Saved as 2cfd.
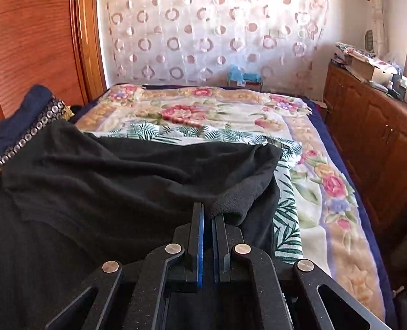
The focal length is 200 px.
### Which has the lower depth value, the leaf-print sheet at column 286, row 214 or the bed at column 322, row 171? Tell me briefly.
the leaf-print sheet

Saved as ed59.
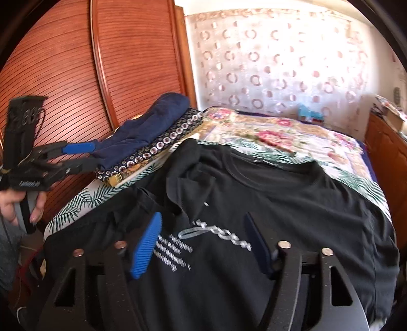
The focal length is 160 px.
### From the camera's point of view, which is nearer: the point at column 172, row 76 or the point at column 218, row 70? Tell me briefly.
Going with the point at column 172, row 76.

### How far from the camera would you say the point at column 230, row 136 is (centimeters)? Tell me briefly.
Close to 99 centimetres.

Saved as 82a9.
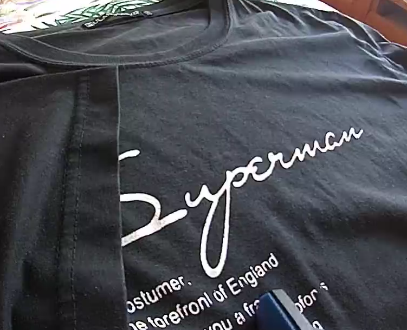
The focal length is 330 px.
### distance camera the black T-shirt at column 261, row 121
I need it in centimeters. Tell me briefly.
Approximately 18 centimetres.

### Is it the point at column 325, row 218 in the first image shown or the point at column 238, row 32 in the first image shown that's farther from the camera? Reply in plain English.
Looks like the point at column 238, row 32 in the first image shown.

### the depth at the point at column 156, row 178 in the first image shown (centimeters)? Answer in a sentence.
The camera is 24 centimetres from the point at column 156, row 178 in the first image shown.

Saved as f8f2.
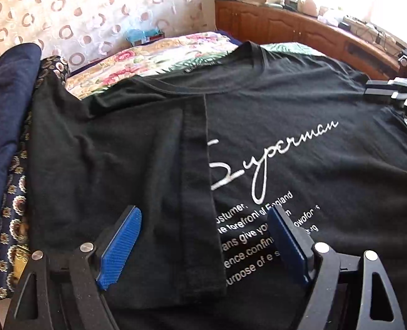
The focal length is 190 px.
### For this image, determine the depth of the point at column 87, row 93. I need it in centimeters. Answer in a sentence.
That's 74 centimetres.

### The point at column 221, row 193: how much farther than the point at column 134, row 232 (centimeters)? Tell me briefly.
by 3 centimetres

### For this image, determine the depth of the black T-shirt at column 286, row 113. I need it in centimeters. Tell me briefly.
Looks like 18 centimetres.

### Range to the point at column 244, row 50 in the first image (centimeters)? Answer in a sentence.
That's 162 centimetres.

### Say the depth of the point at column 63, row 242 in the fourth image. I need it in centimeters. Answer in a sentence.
I'd estimate 10 centimetres.

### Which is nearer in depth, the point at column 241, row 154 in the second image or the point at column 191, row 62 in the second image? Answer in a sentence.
The point at column 241, row 154 in the second image sits closer.

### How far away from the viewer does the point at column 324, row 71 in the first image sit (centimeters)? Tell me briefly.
153 centimetres or so.

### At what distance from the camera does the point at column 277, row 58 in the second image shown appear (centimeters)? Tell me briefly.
Maybe 125 centimetres.

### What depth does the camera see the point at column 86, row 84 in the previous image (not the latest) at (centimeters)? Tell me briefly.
17 centimetres or so.

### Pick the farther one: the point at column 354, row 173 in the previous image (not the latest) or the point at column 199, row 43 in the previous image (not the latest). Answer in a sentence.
The point at column 199, row 43 in the previous image (not the latest) lies farther out.

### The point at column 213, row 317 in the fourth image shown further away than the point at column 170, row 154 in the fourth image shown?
Nope.

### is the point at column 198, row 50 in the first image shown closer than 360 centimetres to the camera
Yep.

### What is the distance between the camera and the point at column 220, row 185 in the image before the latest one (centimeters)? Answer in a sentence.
I'd estimate 14 centimetres.

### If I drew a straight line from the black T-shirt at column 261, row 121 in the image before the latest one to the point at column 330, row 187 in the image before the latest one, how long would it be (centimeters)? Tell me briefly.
About 5 centimetres.

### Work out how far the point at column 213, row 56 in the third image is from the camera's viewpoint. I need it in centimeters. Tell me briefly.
22 centimetres from the camera.

